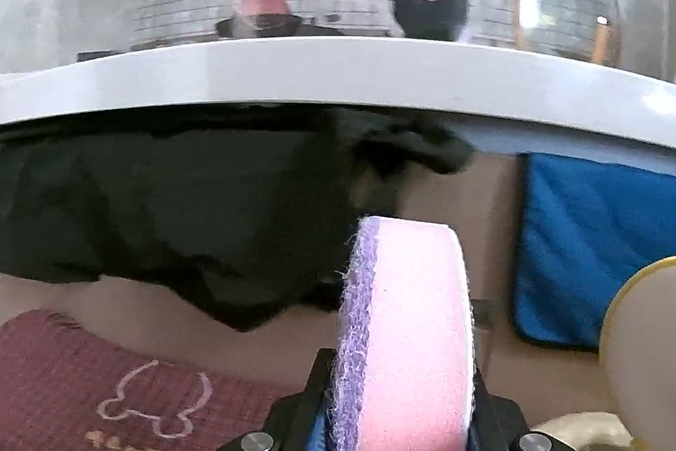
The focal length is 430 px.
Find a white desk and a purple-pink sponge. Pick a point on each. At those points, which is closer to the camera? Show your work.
White desk: at (282, 78), depth ~ 30.2 cm
Purple-pink sponge: at (403, 371), depth ~ 8.9 cm
Depths: 8.9 < 30.2
Answer: purple-pink sponge
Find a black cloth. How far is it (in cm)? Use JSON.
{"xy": [149, 211], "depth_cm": 32.6}
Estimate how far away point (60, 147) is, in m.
0.353
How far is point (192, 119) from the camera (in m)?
0.338
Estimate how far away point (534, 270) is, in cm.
33.8
